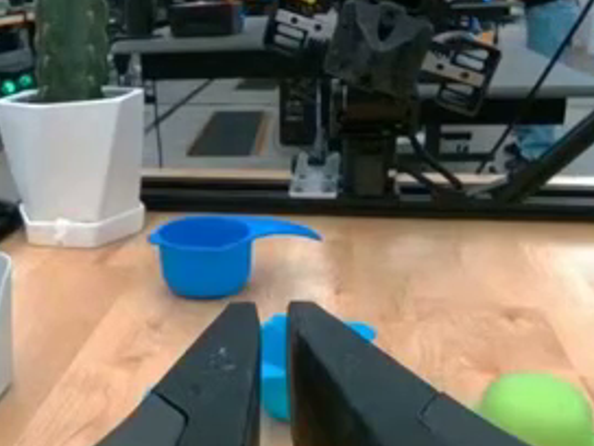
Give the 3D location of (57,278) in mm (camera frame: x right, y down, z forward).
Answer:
(-207, 48, 591)

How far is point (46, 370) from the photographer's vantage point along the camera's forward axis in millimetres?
453

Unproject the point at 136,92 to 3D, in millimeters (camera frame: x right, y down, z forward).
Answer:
(-156, -126, 672)

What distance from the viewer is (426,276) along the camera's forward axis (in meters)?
0.611

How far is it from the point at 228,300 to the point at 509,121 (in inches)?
26.85

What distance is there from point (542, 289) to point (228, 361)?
541 millimetres

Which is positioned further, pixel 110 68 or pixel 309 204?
pixel 309 204

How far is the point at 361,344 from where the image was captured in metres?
0.091

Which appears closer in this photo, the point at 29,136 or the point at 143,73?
the point at 29,136

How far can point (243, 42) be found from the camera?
1.143 metres

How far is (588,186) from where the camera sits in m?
0.806

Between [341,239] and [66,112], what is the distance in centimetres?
28.2

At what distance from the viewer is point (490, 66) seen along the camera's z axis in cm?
57.1

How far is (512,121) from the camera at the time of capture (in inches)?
43.15

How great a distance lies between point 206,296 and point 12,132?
25.0cm

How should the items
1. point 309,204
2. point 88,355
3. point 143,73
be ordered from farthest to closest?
point 143,73 → point 309,204 → point 88,355

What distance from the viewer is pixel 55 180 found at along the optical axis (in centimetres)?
63.8

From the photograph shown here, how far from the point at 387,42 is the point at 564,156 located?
11.49 inches

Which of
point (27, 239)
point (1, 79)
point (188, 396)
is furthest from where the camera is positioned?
point (1, 79)

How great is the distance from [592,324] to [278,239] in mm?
280

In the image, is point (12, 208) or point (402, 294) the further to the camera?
point (12, 208)

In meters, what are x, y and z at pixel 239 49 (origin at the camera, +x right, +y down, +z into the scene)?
(-0.094, -0.275, 1.119)

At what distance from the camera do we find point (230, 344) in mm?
89
